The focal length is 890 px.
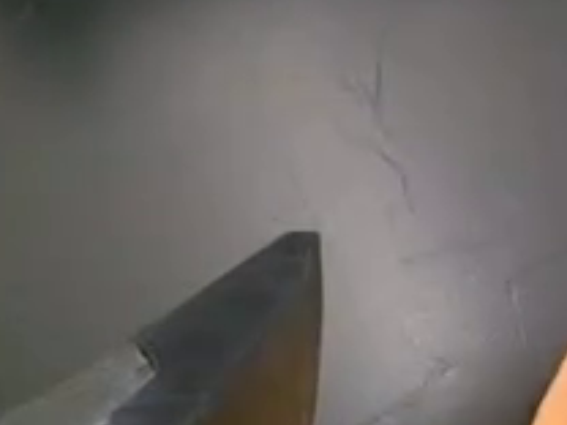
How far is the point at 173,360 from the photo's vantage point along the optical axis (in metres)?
0.075

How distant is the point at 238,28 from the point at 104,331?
0.305ft

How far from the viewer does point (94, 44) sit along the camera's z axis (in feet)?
0.853

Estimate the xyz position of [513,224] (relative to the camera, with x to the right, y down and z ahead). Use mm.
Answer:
(64, 3, 239)

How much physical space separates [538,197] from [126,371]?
7.38 inches

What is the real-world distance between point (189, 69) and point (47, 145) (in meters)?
0.044

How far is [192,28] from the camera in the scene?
26.1 cm

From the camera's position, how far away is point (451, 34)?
25.8 centimetres

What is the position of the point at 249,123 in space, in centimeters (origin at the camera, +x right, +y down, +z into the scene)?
(-0.9, -2.5, 25.1)

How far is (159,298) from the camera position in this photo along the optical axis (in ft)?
0.774

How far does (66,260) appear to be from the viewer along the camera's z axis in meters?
0.240

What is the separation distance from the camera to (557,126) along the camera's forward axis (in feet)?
0.813

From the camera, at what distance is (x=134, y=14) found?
263 mm

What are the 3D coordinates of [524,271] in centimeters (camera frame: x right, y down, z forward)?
(6.5, 1.6, 23.5)

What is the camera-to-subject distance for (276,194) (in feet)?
0.799

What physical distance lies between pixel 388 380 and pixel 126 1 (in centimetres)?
13.3

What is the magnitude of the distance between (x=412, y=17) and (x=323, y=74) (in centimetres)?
3.4
